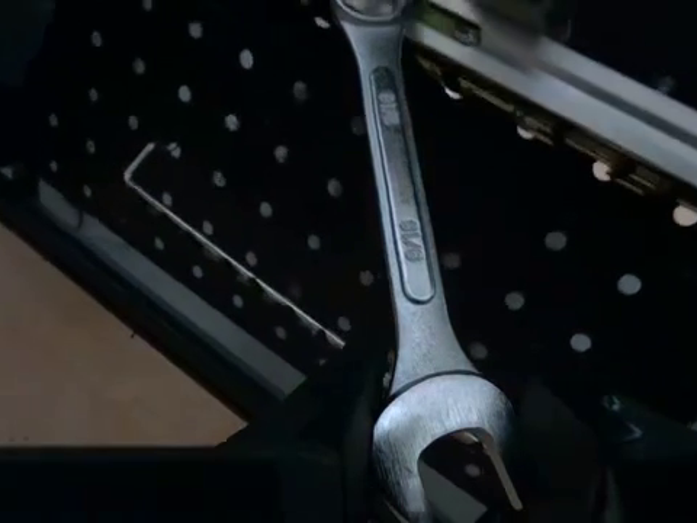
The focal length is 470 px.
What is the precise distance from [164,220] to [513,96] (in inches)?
8.63

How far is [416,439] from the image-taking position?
8.5 centimetres

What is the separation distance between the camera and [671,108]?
0.118m

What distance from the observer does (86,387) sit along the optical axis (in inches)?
10.83

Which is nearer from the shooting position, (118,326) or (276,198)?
(276,198)

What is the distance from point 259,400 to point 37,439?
110mm

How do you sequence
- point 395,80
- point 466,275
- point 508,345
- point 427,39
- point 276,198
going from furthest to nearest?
1. point 276,198
2. point 466,275
3. point 427,39
4. point 395,80
5. point 508,345

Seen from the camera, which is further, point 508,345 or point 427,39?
point 427,39

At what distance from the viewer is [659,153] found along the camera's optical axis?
12.2cm

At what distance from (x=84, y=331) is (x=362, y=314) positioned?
179 millimetres

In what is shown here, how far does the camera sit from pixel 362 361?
85mm

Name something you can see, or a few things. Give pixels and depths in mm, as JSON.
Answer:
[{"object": "silver wrench", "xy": [404, 218], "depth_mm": 103}]

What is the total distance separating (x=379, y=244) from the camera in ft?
0.731

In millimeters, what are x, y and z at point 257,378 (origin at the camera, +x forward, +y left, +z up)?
(292, 55, -72)

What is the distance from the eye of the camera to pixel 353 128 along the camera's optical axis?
210 mm

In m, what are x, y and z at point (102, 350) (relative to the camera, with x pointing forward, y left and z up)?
(0.295, 0.147, -0.054)

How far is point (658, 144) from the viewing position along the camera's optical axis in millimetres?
121

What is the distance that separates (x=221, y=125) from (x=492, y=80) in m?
0.151
